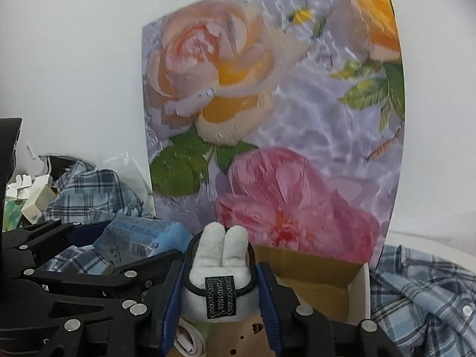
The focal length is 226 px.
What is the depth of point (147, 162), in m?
0.381
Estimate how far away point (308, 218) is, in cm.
20.2
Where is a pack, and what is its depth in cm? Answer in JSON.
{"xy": [141, 239], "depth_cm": 15.3}
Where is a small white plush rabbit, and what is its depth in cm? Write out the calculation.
Location: (219, 279)
Opposite edges: (189, 272), (252, 272)
Span in pixels = 252 − 189 = 63 px
Actual span ≈ 3.1 cm
Depth = focal length × actual span ÷ span in pixels = 226 × 3.1 ÷ 63 = 11.1 cm
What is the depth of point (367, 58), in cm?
12.0
